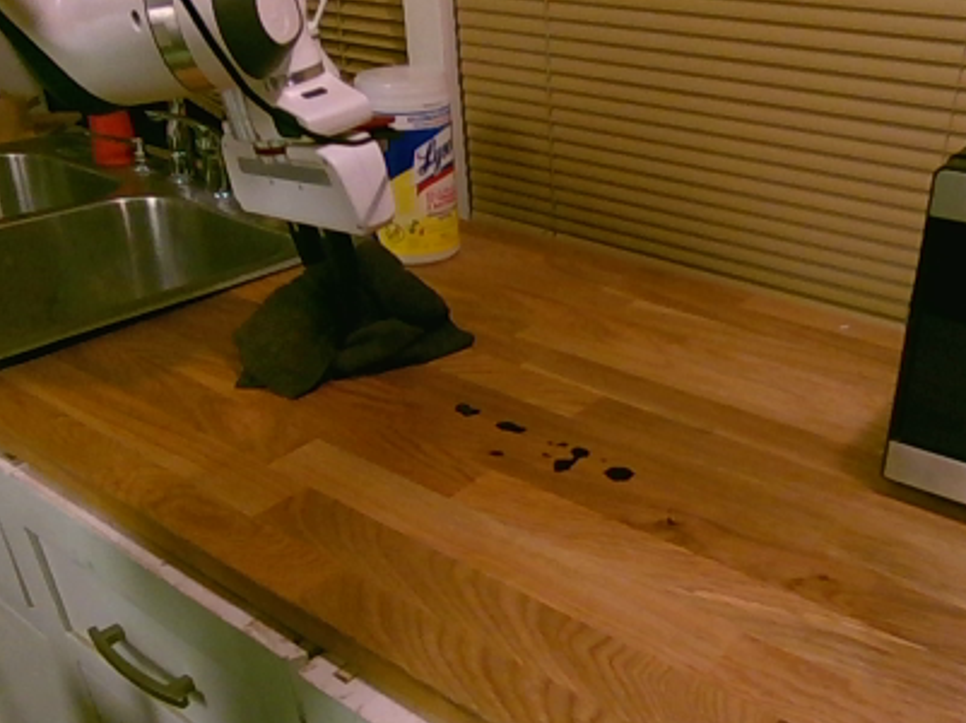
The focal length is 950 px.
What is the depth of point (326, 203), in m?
0.77
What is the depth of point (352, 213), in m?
0.75
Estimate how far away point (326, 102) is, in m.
0.73
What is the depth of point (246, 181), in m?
0.84
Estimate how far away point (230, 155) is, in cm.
84.0
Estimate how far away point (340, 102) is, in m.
0.73
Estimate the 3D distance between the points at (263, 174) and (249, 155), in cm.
2.0
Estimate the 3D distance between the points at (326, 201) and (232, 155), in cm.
13.6
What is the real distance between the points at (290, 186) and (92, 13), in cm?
20.1
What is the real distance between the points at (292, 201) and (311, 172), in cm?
4.9
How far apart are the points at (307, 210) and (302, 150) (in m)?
0.07
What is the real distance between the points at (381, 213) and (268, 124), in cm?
10.7
